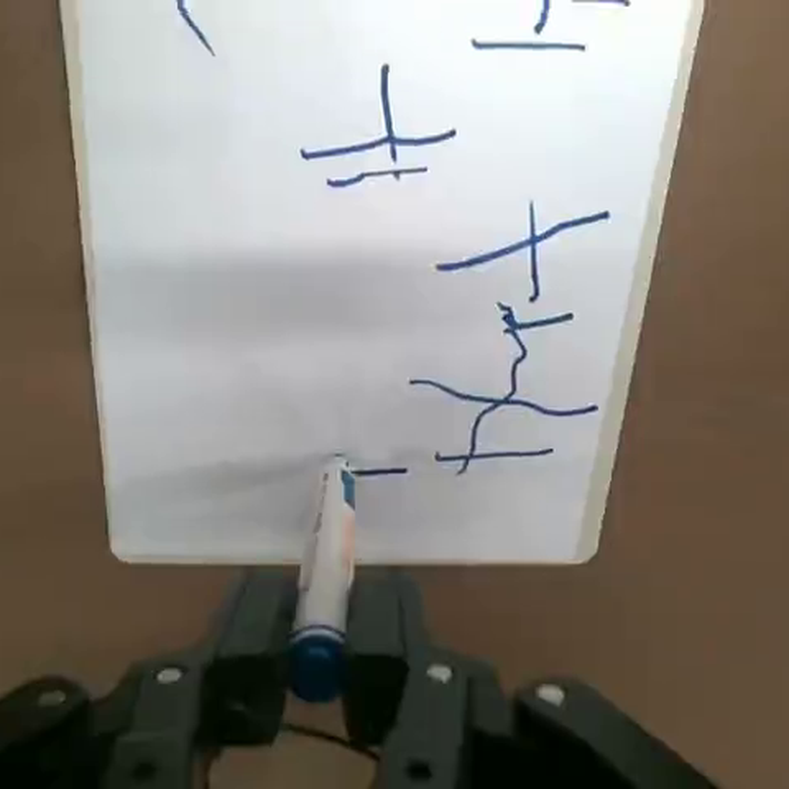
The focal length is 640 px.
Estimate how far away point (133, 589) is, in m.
0.288
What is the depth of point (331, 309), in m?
0.251
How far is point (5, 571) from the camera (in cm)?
28.1
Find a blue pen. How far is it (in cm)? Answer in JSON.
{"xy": [326, 571], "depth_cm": 15.0}
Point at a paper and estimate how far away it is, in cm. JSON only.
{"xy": [370, 217], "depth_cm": 24.0}
